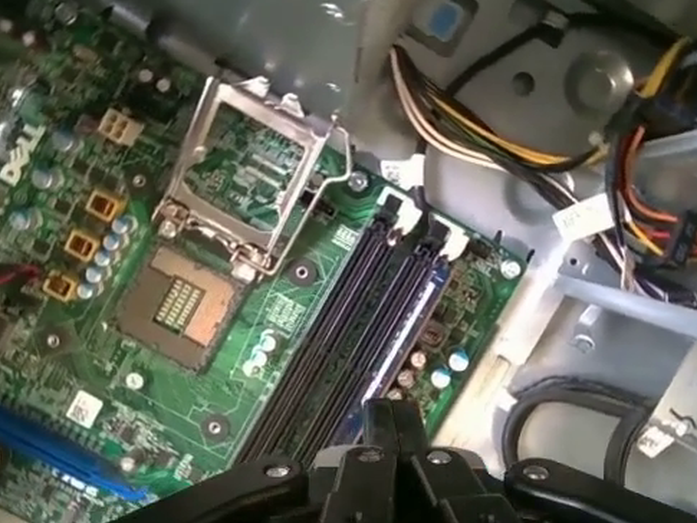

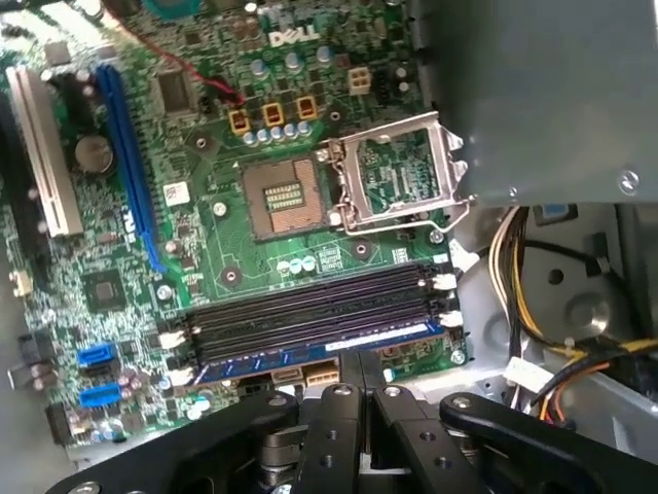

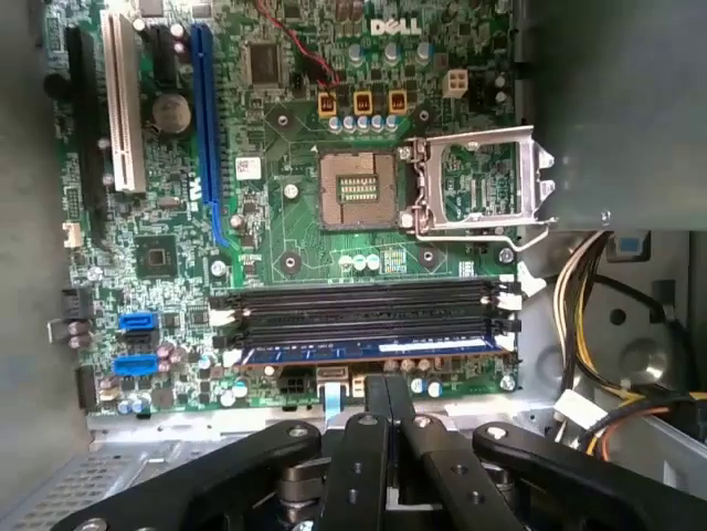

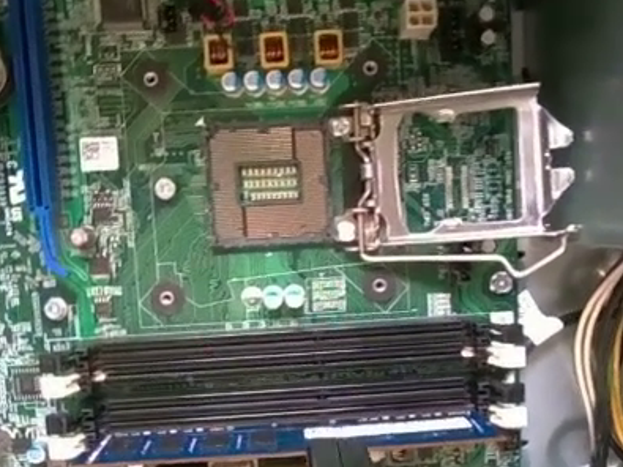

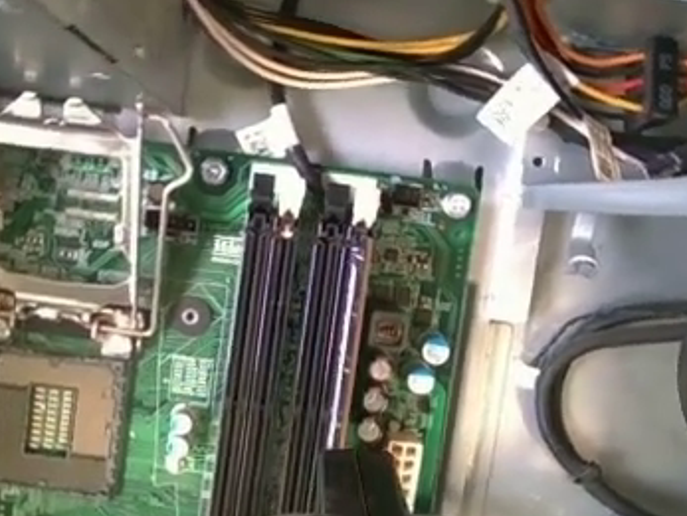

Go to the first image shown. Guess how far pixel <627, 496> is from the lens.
roughly 99mm

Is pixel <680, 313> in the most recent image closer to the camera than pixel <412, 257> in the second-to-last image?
no

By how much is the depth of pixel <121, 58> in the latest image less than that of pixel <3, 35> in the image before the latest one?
62mm

